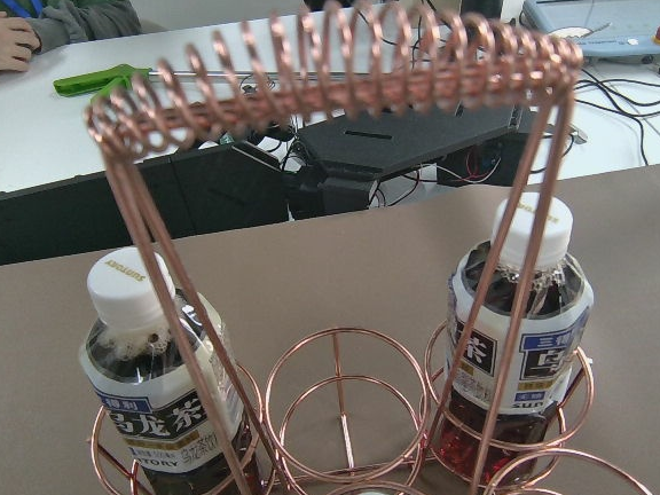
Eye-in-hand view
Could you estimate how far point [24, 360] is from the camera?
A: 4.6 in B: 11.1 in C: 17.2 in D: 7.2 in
C
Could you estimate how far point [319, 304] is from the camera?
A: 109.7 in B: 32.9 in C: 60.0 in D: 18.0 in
D
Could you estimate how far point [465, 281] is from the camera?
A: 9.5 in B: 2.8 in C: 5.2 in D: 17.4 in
A
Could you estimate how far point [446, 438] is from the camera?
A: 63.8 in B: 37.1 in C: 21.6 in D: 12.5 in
D
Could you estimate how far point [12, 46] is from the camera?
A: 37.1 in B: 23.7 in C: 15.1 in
A
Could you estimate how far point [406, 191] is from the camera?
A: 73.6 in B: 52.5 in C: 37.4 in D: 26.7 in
D
